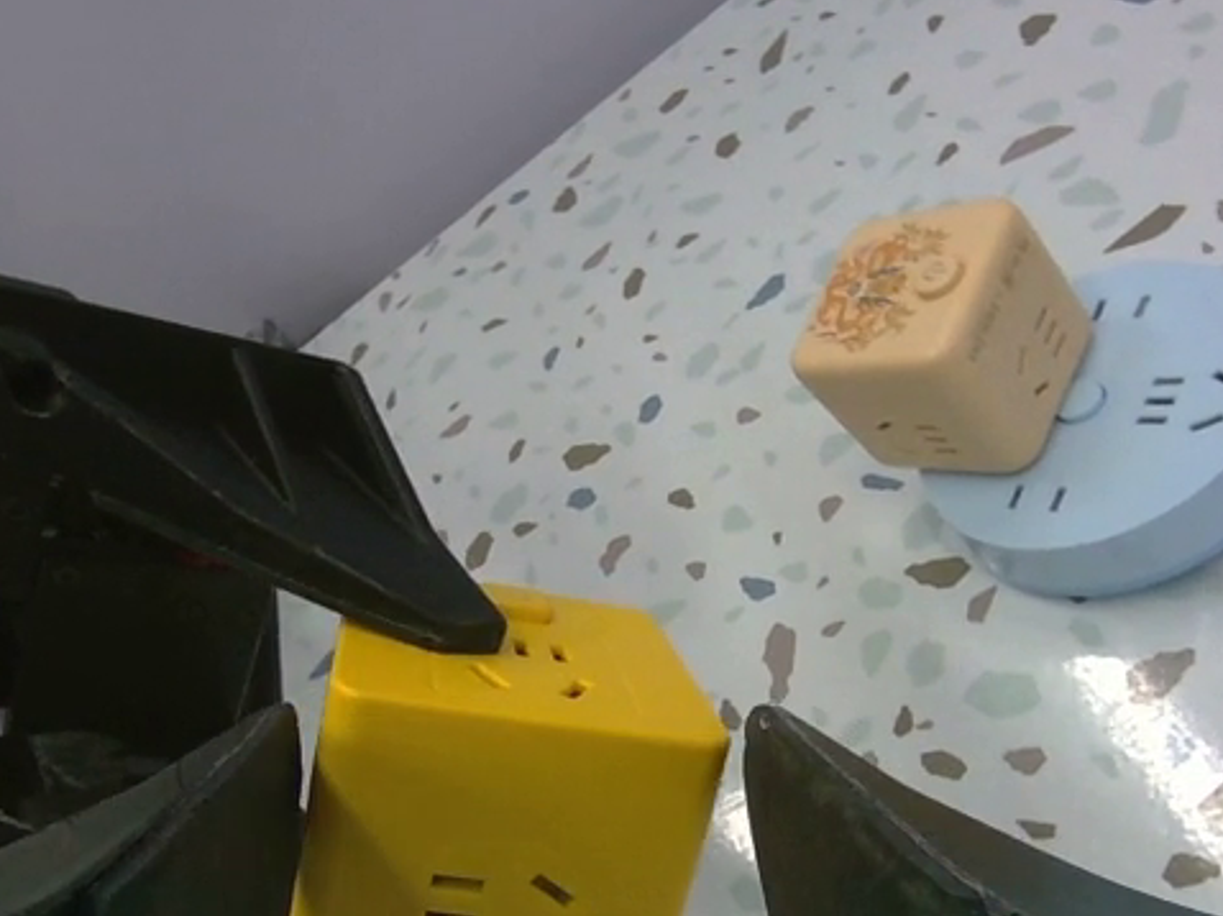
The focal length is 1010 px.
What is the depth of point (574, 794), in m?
0.143
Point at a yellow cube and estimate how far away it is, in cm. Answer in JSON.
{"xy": [512, 804], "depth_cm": 14.3}
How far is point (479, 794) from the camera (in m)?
0.142
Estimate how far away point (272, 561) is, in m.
0.157
